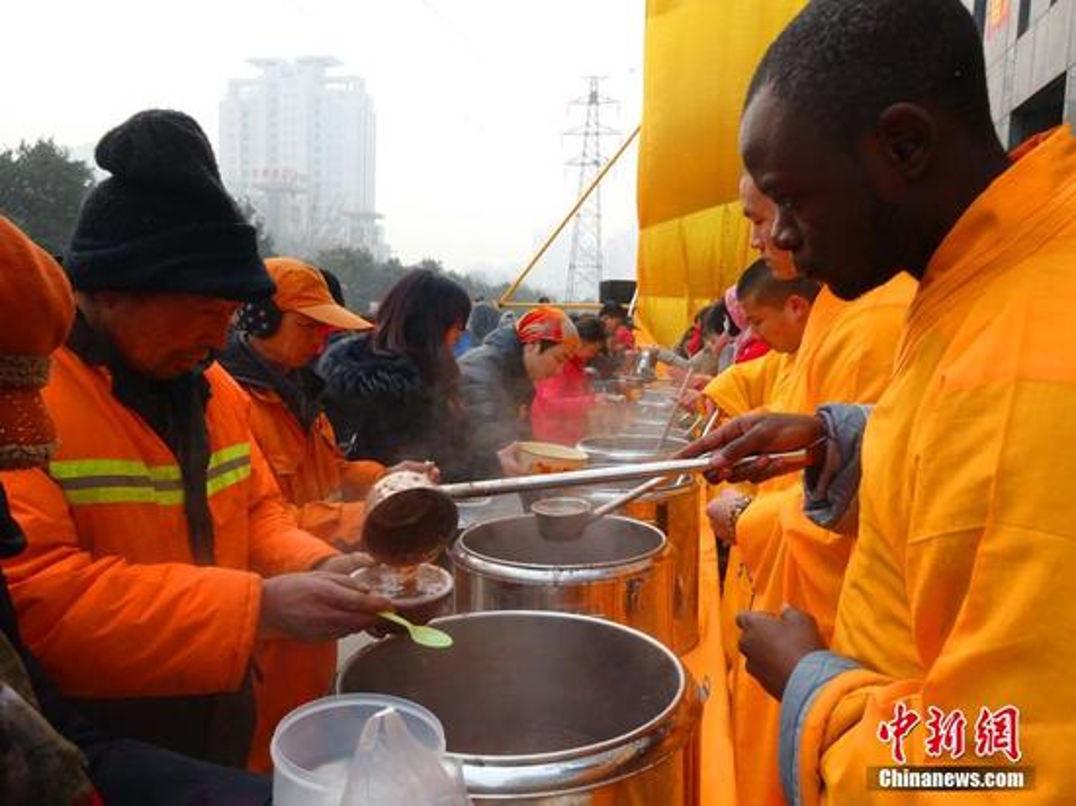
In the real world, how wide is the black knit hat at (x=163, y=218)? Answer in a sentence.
It's about 25 centimeters across.

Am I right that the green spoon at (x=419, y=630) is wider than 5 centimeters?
no

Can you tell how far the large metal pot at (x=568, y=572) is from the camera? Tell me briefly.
Close to 160 centimeters.

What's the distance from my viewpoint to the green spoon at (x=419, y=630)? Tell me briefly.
Around 142 centimeters.

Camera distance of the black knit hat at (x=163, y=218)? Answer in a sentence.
I'd estimate 156 centimeters.

